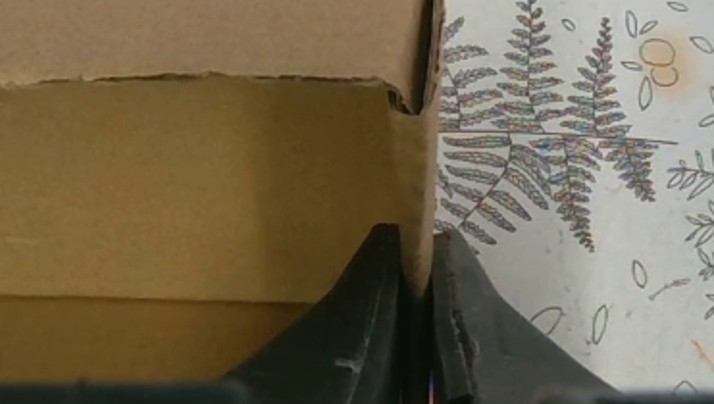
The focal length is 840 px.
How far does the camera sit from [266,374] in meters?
0.085

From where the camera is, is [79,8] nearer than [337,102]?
Yes

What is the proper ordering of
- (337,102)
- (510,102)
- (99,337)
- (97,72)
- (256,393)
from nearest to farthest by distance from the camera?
(256,393)
(97,72)
(337,102)
(99,337)
(510,102)

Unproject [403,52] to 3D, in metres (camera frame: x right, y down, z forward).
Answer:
(0.006, -0.019, 0.103)

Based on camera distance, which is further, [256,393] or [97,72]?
[97,72]

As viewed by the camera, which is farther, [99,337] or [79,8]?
[99,337]

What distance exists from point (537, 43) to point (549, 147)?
2.8 cm

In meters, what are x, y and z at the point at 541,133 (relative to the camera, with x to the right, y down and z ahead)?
(0.045, -0.017, 0.201)

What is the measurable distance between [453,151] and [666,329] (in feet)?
0.212

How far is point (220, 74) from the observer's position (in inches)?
3.95

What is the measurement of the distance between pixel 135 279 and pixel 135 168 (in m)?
0.029

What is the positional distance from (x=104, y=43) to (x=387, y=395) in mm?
56

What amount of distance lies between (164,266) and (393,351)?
0.095 m

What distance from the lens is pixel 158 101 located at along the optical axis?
161mm

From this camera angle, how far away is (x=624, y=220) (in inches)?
7.61

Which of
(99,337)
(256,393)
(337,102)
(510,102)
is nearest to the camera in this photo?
(256,393)

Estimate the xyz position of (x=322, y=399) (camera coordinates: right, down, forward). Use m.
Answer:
(-0.003, 0.018, 0.078)

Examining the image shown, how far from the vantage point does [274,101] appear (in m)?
0.157

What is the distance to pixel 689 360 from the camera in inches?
7.22

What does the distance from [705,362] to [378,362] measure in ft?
0.399

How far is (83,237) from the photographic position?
182mm

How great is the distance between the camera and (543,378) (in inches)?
3.24

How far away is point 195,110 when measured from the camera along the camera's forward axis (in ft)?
0.526
